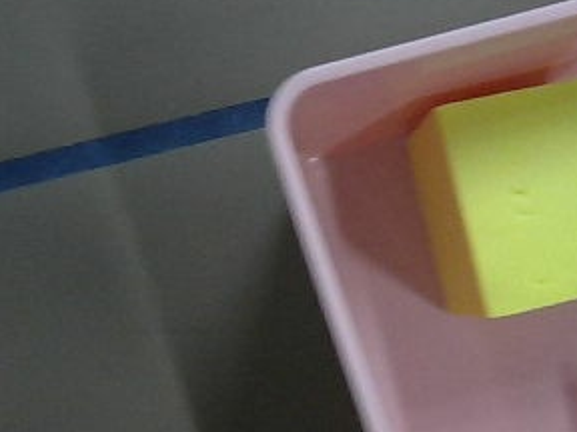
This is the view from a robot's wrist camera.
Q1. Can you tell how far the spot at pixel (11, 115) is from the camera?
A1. 32.5 centimeters

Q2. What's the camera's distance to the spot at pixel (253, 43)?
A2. 32.9 centimeters

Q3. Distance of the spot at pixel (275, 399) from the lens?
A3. 32.1 centimeters

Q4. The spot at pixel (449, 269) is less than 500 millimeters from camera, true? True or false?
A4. True

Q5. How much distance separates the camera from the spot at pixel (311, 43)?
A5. 32.9 centimeters

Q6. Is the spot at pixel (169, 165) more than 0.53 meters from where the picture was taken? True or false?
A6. False

